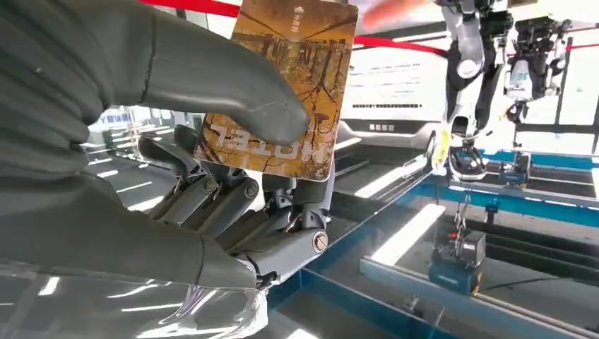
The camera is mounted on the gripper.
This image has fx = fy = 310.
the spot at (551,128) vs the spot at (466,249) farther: the spot at (551,128)
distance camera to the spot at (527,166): 11.7 ft
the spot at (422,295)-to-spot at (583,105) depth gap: 7.9 ft
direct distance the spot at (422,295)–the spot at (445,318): 0.6 ft
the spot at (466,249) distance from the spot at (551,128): 14.4 ft
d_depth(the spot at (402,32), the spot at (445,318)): 11.2 ft
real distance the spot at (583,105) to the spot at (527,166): 7.0 ft
